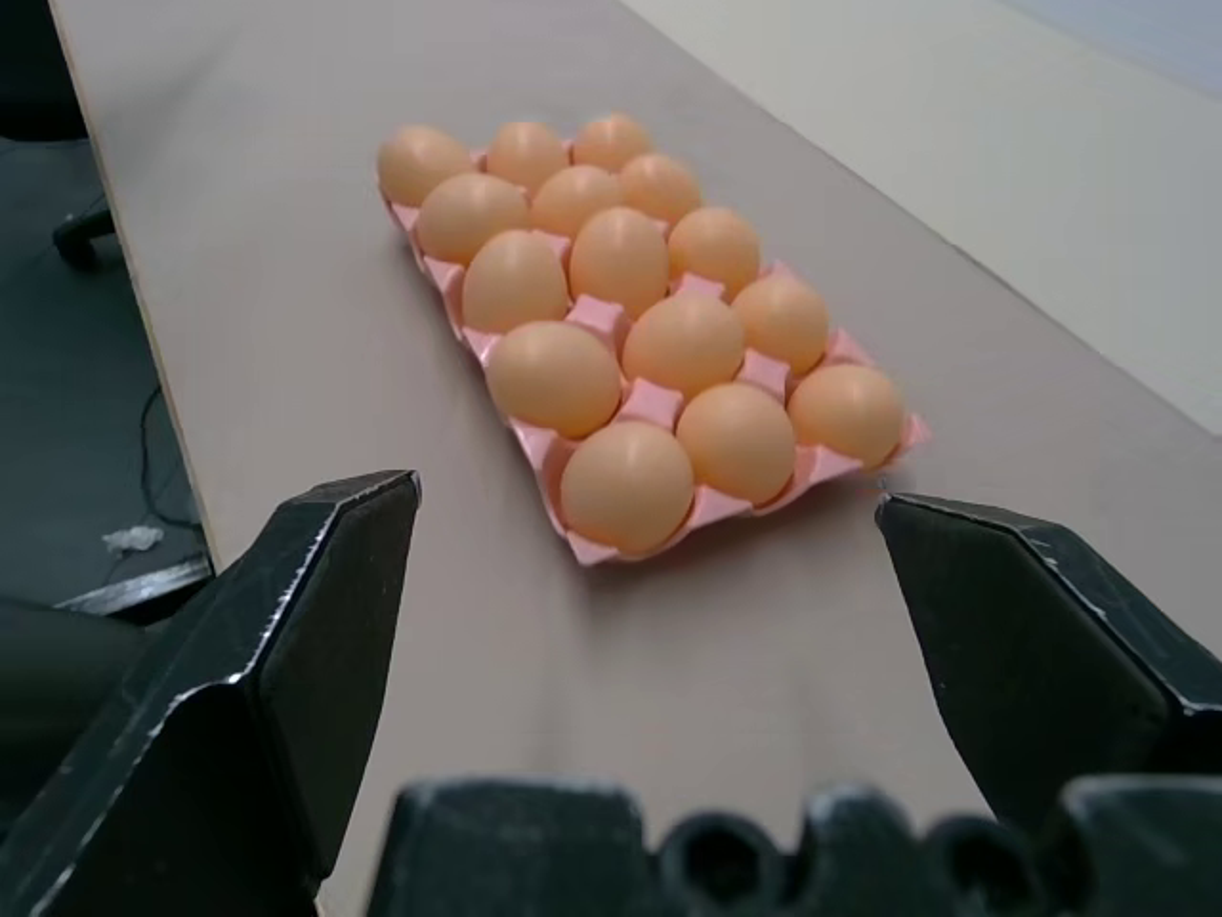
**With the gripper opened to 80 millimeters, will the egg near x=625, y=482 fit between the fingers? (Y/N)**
Y

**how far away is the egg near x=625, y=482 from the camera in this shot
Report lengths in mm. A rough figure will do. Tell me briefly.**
The depth is 220 millimeters.

